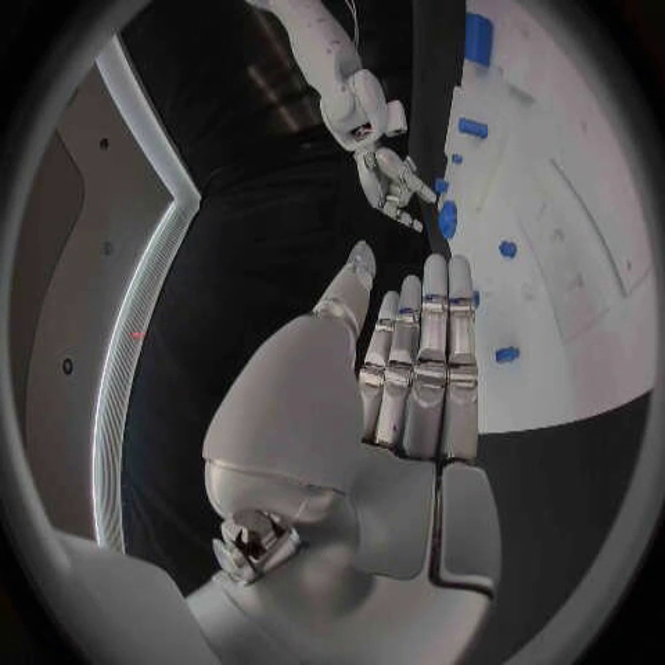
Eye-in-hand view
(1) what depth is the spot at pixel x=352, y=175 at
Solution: 101.2 cm
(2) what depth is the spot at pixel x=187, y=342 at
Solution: 81.9 cm
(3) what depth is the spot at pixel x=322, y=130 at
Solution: 104.3 cm
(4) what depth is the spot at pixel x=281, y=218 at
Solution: 97.0 cm
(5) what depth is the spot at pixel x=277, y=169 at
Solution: 113.1 cm
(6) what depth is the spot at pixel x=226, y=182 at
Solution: 115.4 cm
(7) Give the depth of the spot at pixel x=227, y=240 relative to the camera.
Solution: 99.3 cm
